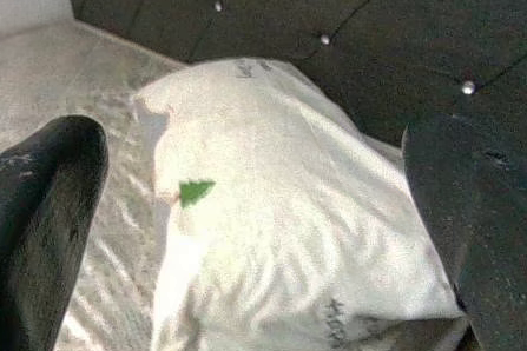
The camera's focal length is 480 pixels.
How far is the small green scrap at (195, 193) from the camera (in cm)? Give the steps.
True size ≈ 3.5 cm
Endpoints: (179, 195), (207, 193)
Size in pixels = √((207 - 179)² + (195 - 193)²) = 28 px
Distance from the camera = focal length × true size / size in pixels = 480 × 3.5 / 28 = 60.0 cm
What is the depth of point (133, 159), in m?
0.86
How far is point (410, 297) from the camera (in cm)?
48.5
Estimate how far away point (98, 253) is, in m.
0.67
